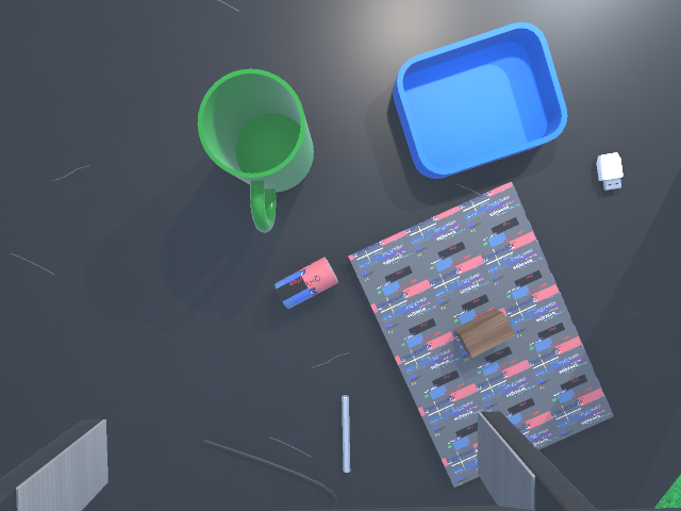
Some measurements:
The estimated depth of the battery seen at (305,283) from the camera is 35.8 cm.
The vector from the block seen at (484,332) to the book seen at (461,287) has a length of 4.3 cm.
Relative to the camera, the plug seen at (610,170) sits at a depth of 37.1 cm.
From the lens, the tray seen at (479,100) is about 37.4 cm away.
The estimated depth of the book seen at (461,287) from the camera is 37.6 cm.
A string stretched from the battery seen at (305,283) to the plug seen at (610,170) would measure 28.6 cm.
